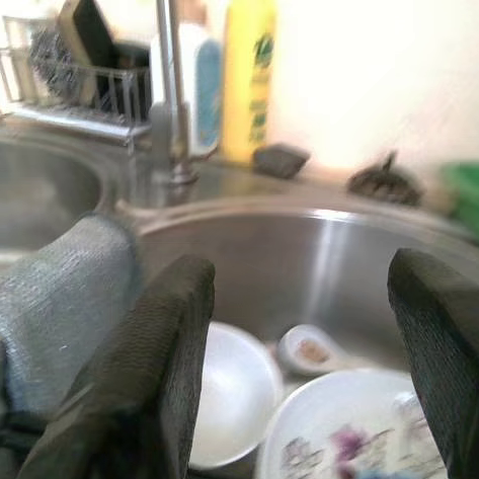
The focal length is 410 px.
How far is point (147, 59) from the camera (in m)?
0.46
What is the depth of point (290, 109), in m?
0.45
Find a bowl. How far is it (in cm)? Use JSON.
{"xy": [241, 395], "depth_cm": 35.8}
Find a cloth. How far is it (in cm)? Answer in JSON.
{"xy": [99, 445], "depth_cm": 5.5}
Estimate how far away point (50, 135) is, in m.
0.48
